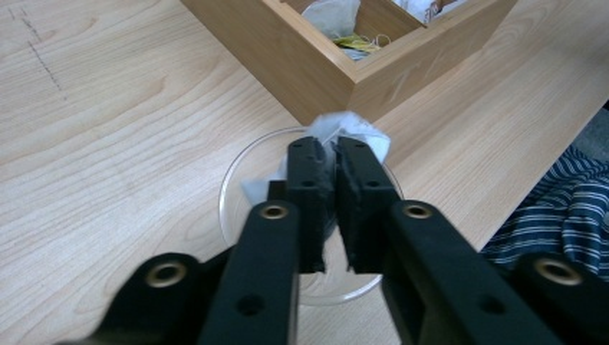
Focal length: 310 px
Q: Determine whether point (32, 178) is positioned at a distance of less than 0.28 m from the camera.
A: yes
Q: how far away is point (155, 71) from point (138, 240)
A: 0.144 m
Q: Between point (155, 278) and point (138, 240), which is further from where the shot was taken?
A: point (138, 240)
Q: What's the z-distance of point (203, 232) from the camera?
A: 0.200 m
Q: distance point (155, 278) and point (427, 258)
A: 0.053 m
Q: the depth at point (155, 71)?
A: 0.258 m
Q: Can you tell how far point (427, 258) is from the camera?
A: 0.060 m
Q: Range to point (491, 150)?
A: 0.265 m
